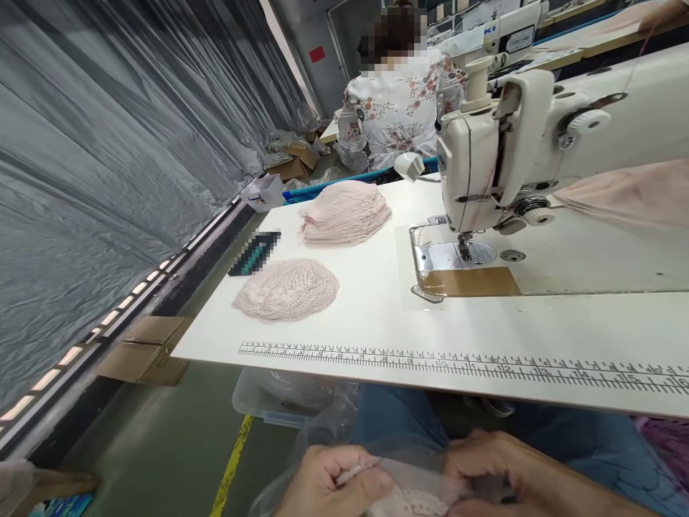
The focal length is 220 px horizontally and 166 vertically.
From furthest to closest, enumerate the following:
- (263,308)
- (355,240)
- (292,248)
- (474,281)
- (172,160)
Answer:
(172,160), (292,248), (355,240), (263,308), (474,281)

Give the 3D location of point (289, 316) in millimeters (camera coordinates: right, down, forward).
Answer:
(-82, 111, 321)

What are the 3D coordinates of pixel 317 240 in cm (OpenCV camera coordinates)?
(-5.6, -4.9, 44.5)

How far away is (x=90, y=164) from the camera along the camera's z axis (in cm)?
120.0

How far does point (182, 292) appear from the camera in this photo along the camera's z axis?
164.2 cm

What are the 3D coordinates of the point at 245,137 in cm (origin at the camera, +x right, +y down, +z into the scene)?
(-118.9, -193.6, 254.9)

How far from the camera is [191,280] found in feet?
5.79

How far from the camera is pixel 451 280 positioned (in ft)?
1.02

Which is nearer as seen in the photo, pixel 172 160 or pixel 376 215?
pixel 376 215

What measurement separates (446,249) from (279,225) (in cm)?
36.9

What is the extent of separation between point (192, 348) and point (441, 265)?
41.1cm

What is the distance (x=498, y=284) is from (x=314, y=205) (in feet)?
1.22

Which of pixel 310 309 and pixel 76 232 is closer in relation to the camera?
pixel 310 309

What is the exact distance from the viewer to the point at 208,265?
1.96 meters

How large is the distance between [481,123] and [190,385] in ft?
6.95

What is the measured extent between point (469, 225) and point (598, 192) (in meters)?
0.23

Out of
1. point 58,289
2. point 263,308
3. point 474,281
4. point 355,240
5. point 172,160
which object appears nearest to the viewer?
point 474,281

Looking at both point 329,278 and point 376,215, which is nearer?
point 329,278

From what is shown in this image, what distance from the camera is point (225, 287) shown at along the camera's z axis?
0.43m

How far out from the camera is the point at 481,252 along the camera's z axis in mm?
329

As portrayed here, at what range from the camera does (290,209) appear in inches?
20.77

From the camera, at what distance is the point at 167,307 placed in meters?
1.50

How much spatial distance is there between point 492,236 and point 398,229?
0.14 meters
